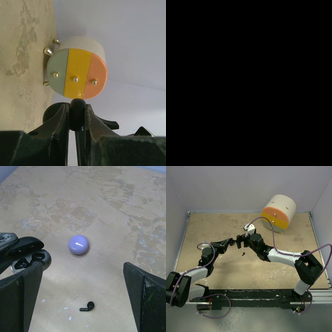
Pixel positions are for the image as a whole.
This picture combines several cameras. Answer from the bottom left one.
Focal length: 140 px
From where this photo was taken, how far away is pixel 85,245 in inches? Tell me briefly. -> 12.7 in, roughly.
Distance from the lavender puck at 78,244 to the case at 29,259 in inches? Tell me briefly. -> It comes to 6.6 in.
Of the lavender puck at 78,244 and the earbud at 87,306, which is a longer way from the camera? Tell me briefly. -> The lavender puck, by depth.
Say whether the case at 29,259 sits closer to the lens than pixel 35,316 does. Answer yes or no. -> yes
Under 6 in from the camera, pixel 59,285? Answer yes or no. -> no
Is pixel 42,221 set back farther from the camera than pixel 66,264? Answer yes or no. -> yes
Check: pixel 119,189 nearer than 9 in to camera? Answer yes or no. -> no
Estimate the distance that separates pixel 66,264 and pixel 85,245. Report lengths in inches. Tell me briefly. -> Roughly 2.5 in.
